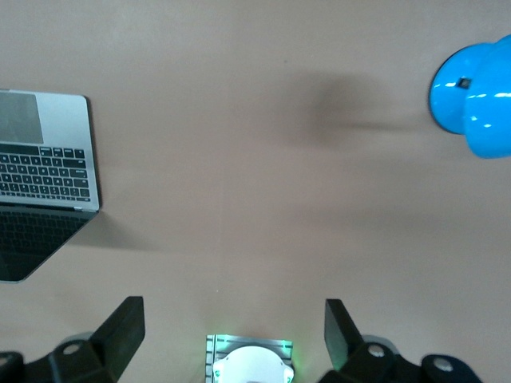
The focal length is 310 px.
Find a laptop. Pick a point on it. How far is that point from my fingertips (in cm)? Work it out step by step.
Where the fingertips would meet: pixel (237, 305), depth ≈ 16.4 cm
Laptop: pixel (50, 197), depth ≈ 57.6 cm
Ahead = object depth − fingertip depth = 57.6 − 16.4 = 41.2 cm
Right of the fingertips ≈ -37.8 cm
Down from the fingertips ≈ -5.1 cm
Distance = √(ahead² + right² + down²) = √(41.2² + (-37.8)² + (-5.1)²) = 56.1 cm
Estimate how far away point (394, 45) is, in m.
0.482
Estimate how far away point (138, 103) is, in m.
0.520
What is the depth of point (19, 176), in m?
0.562
